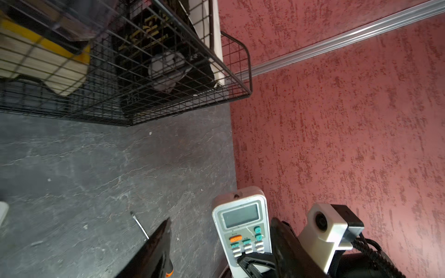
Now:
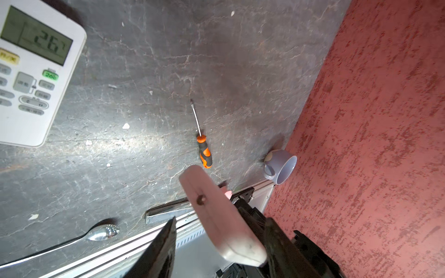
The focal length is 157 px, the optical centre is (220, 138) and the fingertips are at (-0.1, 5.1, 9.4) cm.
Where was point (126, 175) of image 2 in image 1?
out of view
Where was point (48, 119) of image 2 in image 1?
out of view
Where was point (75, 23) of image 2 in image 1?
out of view
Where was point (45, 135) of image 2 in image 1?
out of view
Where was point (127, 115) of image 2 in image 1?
[57, 266]
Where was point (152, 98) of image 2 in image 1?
[88, 232]
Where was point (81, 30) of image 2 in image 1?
[2, 205]
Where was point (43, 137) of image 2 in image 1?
out of view
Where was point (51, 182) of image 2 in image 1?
out of view
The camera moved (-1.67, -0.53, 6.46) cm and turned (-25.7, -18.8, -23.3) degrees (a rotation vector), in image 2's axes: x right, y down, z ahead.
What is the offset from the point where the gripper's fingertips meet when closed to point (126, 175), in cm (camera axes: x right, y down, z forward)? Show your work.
Same point in image 1: out of view, so can't triangulate
Depth by eye ~ 26.5 cm
Right of the camera ~ -15.9 cm
Down from the camera ~ 6.0 cm
From the fingertips = (right, down, depth) - fingertips = (-15.9, 6.0, 26.5) - (-0.1, 5.1, 9.4) = (-15.8, 0.9, 17.1) cm
Between the fingers? no
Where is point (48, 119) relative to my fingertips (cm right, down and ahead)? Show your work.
Same point in image 1: out of view, so can't triangulate
Depth by eye ~ 16.5 cm
Right of the camera ~ -18.3 cm
Down from the camera ~ -1.8 cm
From the fingertips = (right, down, depth) - fingertips = (-18.3, -1.8, 16.5) - (-0.1, 5.1, 9.4) = (-18.2, -6.9, 7.1) cm
Between the fingers? no
